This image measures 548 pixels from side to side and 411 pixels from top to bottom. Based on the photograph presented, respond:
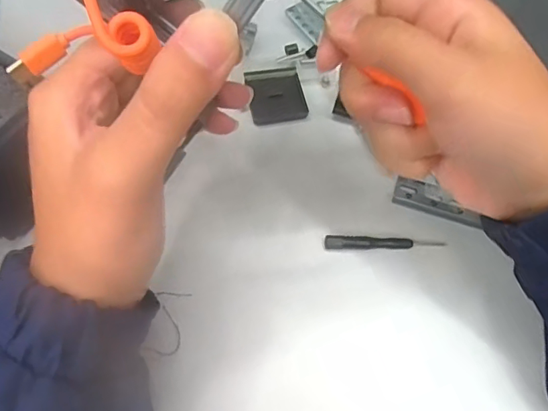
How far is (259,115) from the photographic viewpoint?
32.5 centimetres

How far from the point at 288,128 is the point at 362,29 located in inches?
5.42

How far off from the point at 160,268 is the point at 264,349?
0.07 meters

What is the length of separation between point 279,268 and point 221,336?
0.05 meters

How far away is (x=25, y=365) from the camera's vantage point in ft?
0.53

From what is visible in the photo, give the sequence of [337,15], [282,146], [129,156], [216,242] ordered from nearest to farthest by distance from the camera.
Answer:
[129,156], [337,15], [216,242], [282,146]

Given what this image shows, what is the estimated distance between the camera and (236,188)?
11.86 inches

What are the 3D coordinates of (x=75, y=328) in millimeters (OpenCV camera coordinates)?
(-69, 42, 168)

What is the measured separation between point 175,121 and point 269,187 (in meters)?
0.17

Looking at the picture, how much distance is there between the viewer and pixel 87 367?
172mm

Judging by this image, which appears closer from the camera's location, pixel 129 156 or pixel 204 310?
pixel 129 156

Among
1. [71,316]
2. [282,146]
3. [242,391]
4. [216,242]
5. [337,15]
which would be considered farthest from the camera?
[282,146]

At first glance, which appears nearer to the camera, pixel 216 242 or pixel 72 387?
pixel 72 387

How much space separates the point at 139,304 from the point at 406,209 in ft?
0.58

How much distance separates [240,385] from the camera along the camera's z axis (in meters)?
0.25

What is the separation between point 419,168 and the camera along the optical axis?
21.8 centimetres

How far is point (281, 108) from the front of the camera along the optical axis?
1.077 feet

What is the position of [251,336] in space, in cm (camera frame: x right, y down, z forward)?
(-1.2, 7.0, 26.0)

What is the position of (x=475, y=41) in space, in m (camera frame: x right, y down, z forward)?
(0.076, -0.061, 0.183)

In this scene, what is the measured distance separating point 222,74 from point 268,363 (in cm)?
16.6

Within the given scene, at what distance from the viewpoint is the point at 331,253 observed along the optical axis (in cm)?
28.2

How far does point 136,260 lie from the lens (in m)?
0.17
